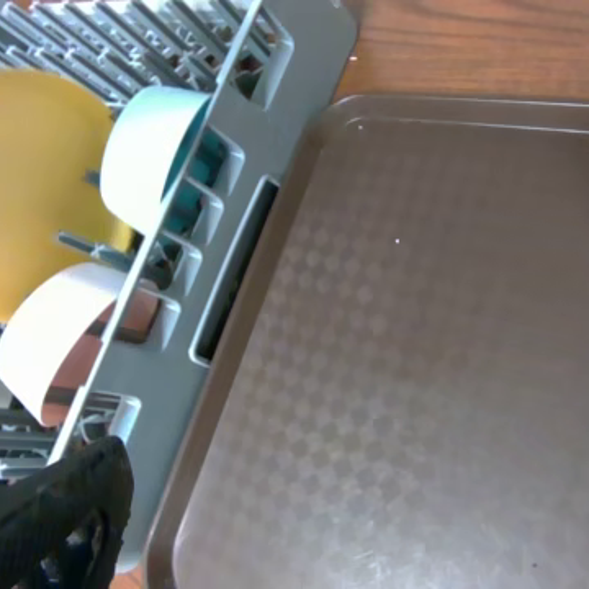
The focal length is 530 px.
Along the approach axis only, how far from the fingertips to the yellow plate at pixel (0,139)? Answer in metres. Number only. 0.274
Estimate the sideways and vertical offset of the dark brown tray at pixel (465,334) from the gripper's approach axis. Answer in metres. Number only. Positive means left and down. [-0.059, +0.091]
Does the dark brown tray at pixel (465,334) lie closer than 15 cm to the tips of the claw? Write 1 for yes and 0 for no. 0
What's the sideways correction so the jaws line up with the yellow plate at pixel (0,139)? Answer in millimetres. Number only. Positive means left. +238
